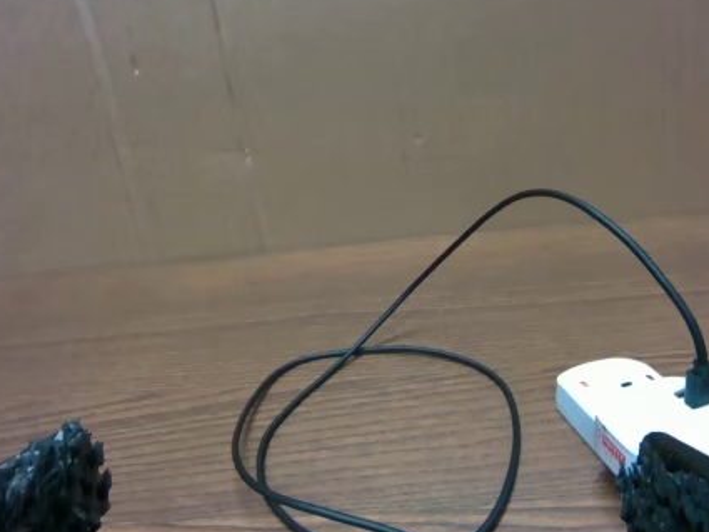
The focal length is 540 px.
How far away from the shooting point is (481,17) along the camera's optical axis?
0.53 metres

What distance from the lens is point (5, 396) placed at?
45.9cm

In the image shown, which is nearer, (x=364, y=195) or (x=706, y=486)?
(x=706, y=486)

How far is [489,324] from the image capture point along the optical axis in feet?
1.48

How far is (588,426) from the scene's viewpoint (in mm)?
313

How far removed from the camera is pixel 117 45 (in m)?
0.57

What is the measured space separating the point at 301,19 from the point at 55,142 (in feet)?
1.03

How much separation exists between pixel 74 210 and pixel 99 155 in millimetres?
81

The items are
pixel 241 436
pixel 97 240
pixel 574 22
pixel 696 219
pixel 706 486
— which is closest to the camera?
pixel 706 486

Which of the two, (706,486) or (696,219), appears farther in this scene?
(696,219)

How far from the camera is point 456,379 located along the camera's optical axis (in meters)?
0.39

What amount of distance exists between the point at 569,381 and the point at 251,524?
0.21m

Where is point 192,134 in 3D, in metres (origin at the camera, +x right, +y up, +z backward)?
(-0.179, 0.146, -0.605)

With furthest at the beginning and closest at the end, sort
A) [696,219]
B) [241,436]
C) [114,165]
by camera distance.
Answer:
1. [114,165]
2. [696,219]
3. [241,436]

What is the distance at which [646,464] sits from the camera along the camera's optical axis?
9.0 centimetres

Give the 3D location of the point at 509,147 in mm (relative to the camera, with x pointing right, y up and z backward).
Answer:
(169, 129, -580)

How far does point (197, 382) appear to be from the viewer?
17.22 inches

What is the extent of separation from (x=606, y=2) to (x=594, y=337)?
1.089 feet

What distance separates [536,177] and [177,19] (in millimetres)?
414

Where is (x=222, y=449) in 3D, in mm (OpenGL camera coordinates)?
(-87, -122, -364)

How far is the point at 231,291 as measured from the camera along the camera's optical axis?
0.57 m

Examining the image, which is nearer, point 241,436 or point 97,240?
point 241,436

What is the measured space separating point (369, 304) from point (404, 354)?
9.0cm
